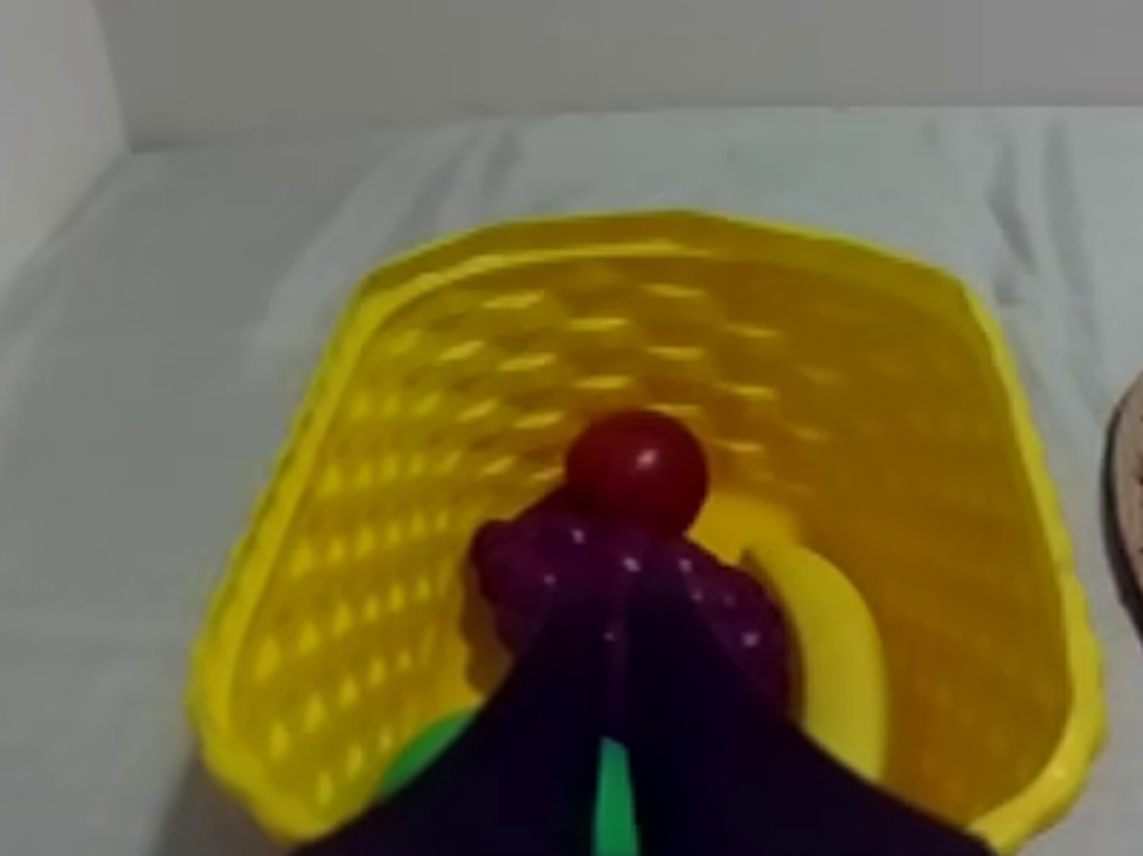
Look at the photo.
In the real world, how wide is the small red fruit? 5 centimeters, roughly.
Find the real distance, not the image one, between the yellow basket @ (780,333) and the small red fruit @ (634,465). The distance is about 7 centimeters.
